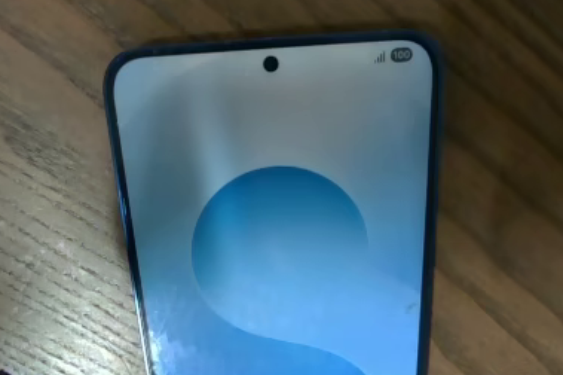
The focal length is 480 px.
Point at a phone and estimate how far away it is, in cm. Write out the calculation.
Location: (275, 130)
Endpoints: (132, 273), (431, 273)
Size in pixels = 431 - 132 = 299 px
Actual size ≈ 7.6 cm
Depth = focal length · actual size / size in pixels = 480 · 7.6 / 299 = 12.2 cm
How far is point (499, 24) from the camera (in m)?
0.11
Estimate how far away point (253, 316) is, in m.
0.13
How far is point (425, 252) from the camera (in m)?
0.12
